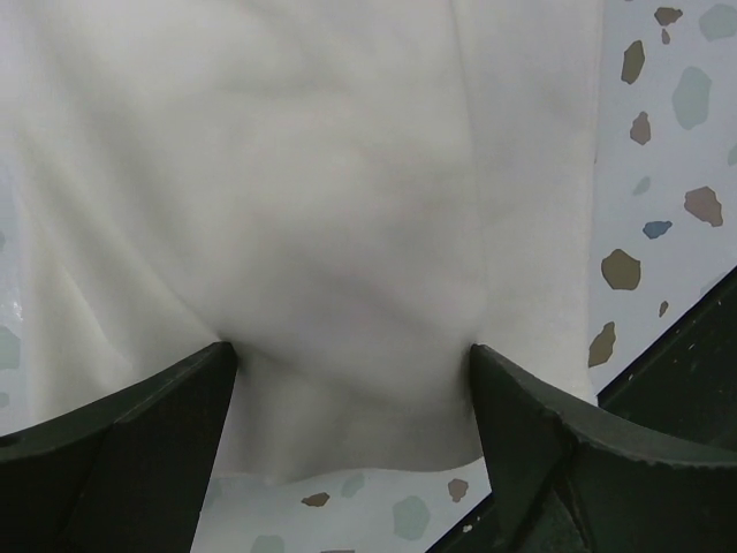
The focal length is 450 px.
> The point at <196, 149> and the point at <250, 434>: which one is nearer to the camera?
the point at <196, 149>
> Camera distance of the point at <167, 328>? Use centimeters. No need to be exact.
14 centimeters
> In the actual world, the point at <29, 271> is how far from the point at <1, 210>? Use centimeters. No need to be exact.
2 centimeters
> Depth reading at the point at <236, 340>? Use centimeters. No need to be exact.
15 centimeters
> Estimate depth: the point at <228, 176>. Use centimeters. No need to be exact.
14 centimeters
